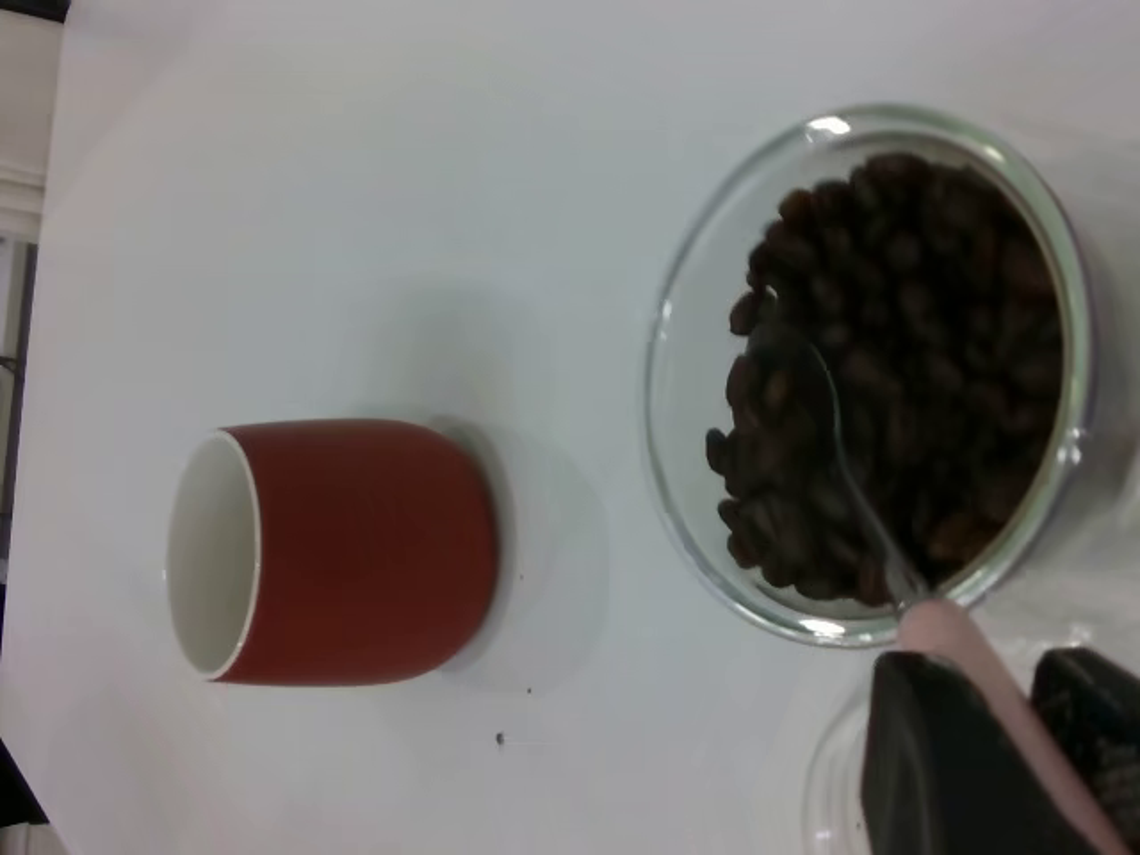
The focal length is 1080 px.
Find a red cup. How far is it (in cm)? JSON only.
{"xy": [333, 551], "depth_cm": 32.7}
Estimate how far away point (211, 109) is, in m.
0.589
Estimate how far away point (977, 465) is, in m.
0.163
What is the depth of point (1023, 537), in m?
0.152
